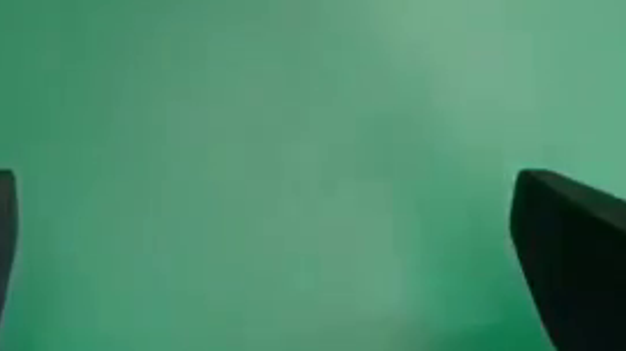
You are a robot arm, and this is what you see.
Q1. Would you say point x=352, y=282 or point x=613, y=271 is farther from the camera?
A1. Point x=352, y=282

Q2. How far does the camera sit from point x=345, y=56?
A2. 24.6 cm

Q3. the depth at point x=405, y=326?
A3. 29.3 cm

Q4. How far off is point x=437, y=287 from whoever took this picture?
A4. 28.8 cm

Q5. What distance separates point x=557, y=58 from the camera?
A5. 25.8 cm

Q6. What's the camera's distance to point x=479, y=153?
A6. 26.8 cm

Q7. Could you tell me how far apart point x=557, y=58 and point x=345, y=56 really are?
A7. 7.1 cm

